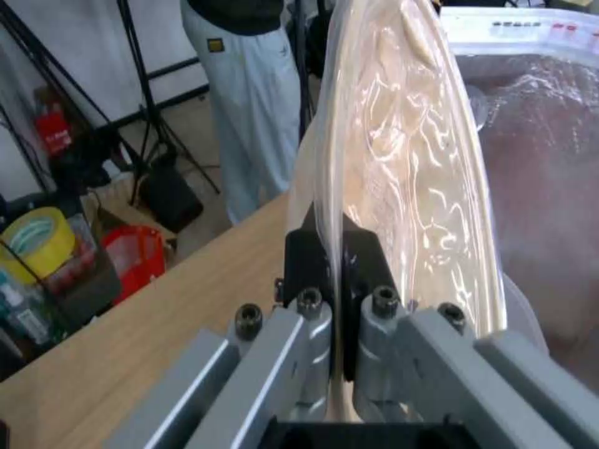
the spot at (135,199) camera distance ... 71.5 inches
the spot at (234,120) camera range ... 41.9 inches
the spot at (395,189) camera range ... 7.3 inches
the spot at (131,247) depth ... 45.2 inches
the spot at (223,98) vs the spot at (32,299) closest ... The spot at (32,299)
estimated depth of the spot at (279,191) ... 46.2 inches
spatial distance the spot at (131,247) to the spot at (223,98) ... 21.9 inches
